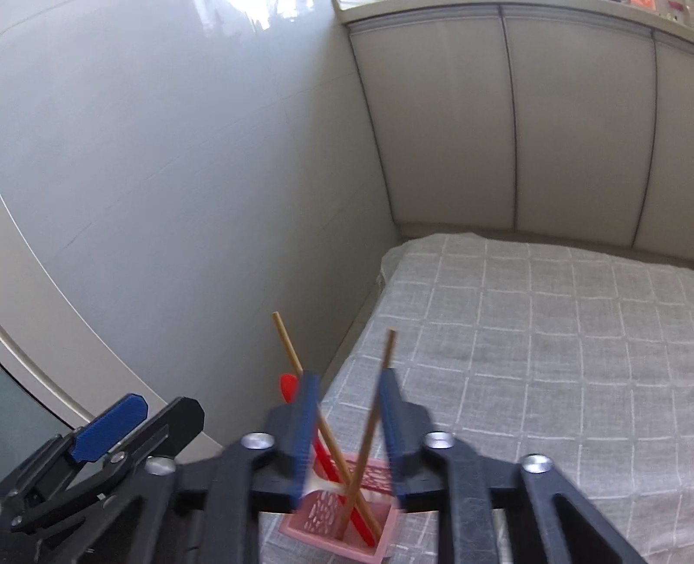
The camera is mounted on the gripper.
[request] Which object has the greater depth, the spot at x=394, y=263 or the spot at x=179, y=147?
[reply] The spot at x=394, y=263.
[request] How far does the camera sit from the spot at x=220, y=316?
[reply] 46.6 centimetres.
[request] Who is nearer to the camera, the spot at x=502, y=305 or the spot at x=119, y=252?
[reply] The spot at x=119, y=252.
